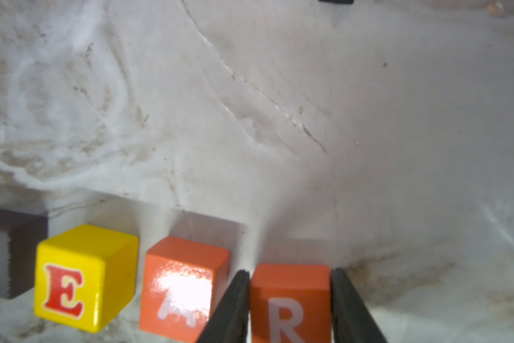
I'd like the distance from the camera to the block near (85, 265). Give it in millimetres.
About 94 mm.

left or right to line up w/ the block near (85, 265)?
Left.

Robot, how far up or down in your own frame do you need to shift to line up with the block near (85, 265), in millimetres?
Up by 7 mm.

